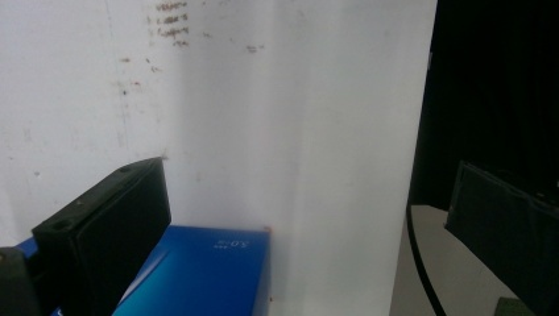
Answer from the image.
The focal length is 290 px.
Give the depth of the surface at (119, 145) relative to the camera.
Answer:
I'd say 303mm.
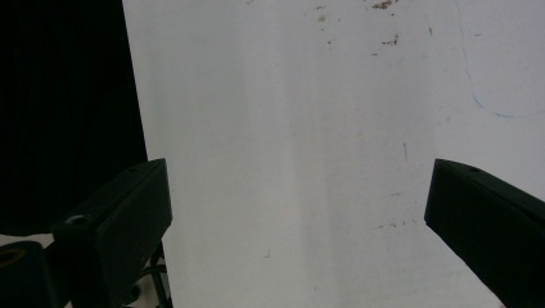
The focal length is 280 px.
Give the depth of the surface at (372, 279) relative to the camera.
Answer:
I'd say 251mm.
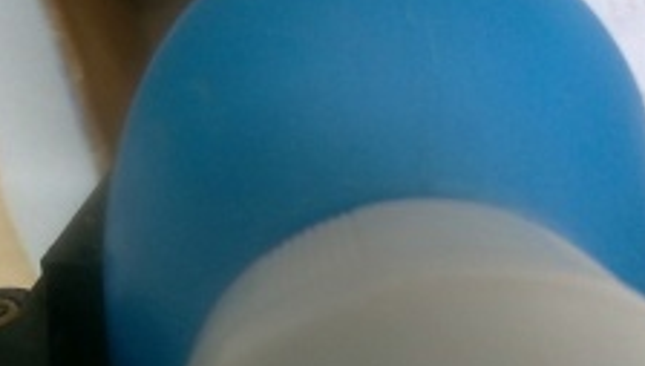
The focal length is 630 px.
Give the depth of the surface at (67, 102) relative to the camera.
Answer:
I'd say 429mm.
